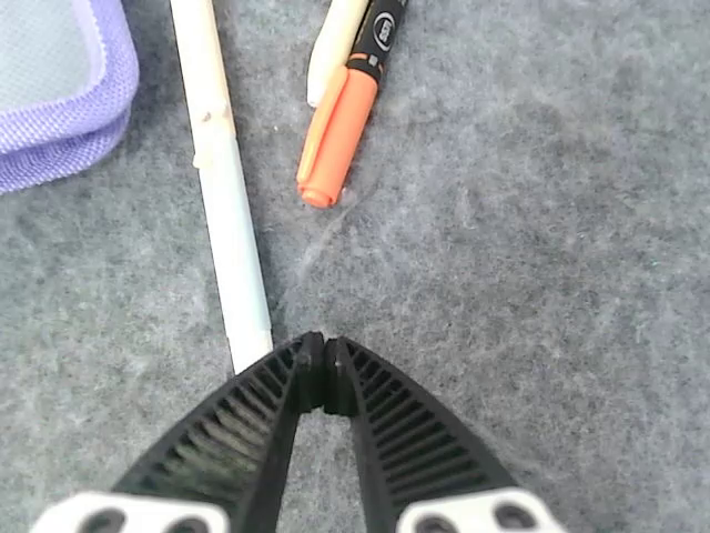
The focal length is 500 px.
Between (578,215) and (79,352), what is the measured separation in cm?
14.6

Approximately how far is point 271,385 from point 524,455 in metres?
0.07

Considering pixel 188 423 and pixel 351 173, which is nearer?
pixel 188 423

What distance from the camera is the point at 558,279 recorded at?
0.469 feet

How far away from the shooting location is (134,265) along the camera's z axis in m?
0.14

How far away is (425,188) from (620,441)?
0.09m

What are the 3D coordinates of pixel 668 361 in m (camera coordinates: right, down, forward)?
(0.088, 0.027, 0.140)

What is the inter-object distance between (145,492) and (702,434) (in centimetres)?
14.1

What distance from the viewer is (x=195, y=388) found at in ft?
0.45

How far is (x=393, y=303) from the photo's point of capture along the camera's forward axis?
141mm

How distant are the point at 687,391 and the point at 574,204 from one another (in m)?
0.06

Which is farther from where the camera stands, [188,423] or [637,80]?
[637,80]

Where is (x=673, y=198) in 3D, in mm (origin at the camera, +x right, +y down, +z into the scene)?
(94, -18, 147)

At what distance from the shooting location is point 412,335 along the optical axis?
0.460 ft

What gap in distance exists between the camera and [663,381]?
0.455 feet

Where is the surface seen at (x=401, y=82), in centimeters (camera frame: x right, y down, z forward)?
(1.5, -5.4, 15.3)

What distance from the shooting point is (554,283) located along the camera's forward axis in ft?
0.47

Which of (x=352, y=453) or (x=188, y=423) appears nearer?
(x=188, y=423)

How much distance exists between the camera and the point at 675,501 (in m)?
0.13

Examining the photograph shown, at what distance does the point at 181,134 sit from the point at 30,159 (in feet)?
0.13

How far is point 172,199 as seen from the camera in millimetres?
146
